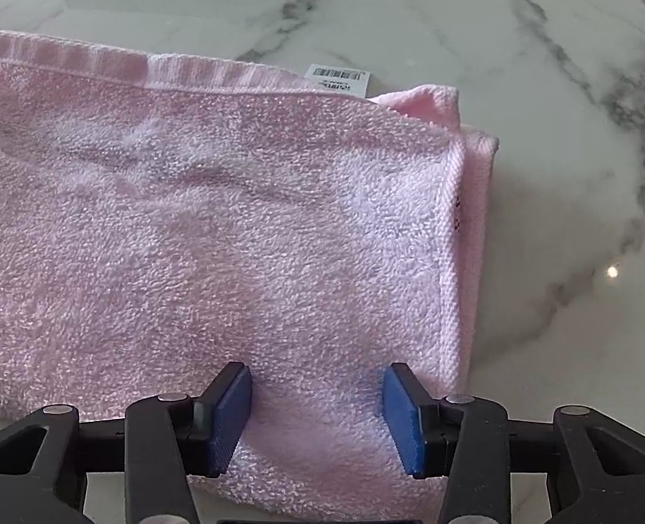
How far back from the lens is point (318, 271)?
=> 180 millimeters from the camera.
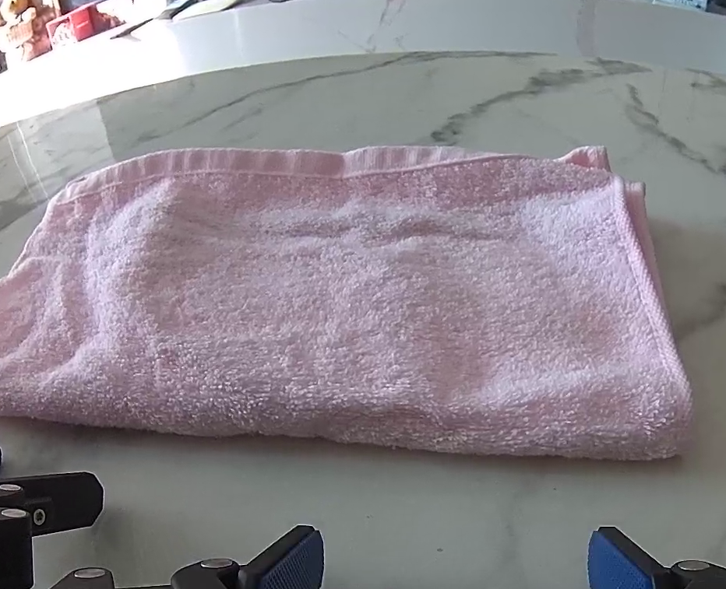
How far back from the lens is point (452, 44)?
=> 1459 millimeters from the camera.
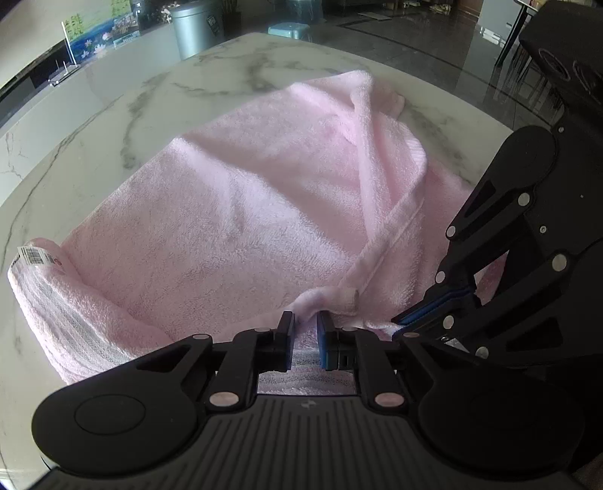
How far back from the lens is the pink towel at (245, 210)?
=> 226 millimeters from the camera.
